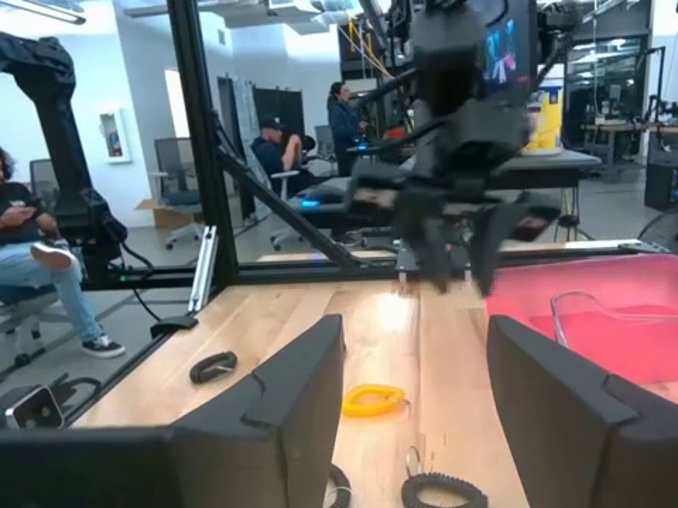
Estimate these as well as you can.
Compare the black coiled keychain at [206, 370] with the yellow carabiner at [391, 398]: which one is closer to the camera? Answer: the yellow carabiner
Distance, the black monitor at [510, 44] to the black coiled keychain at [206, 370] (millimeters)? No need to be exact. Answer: 953 millimetres
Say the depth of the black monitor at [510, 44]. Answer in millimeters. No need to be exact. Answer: 1042 millimetres
